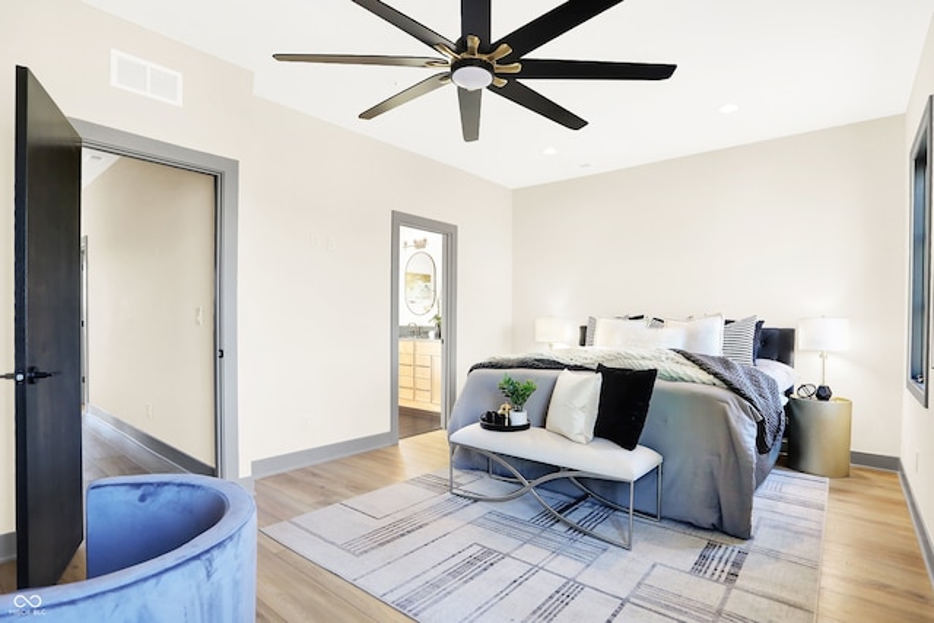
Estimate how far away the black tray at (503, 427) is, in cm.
298.8
